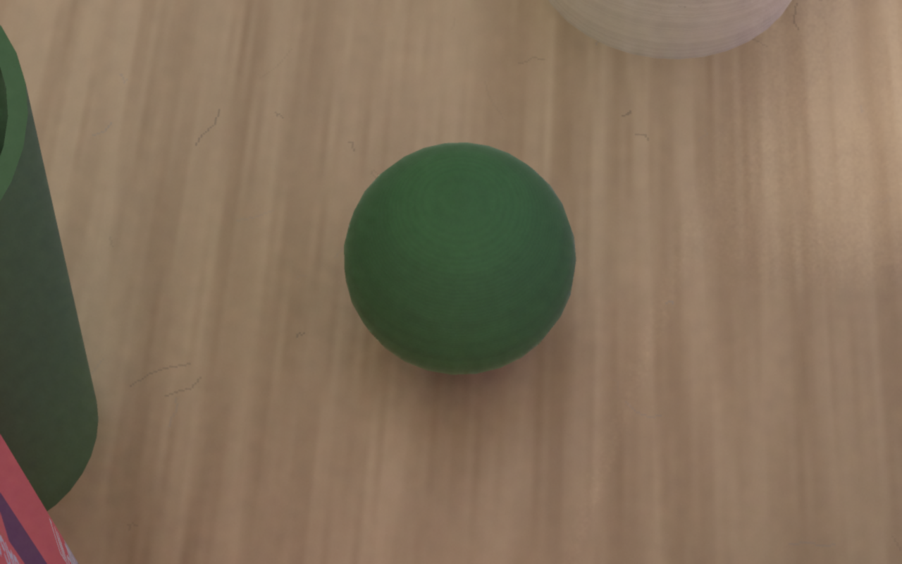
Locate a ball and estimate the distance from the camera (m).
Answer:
(459,258), 0.317 m

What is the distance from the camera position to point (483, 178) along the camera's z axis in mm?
323

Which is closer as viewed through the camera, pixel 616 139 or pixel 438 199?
pixel 438 199

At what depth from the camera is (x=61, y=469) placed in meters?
0.330

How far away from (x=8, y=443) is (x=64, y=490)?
1.59 inches

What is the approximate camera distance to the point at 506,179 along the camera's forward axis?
0.325 meters

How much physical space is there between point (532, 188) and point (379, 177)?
0.032m

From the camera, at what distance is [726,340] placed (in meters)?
0.359

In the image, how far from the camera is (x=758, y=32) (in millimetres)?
395

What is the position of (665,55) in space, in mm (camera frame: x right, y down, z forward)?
(51, -54, 393)

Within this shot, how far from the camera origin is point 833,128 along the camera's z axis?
385 millimetres

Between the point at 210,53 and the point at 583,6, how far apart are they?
0.293 feet

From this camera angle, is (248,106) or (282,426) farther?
(248,106)

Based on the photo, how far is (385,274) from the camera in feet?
1.058

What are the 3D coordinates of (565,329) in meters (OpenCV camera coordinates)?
(0.025, 0.010, 0.360)

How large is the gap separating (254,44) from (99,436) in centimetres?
10.5

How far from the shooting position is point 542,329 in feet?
1.088

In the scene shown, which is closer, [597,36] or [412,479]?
[412,479]
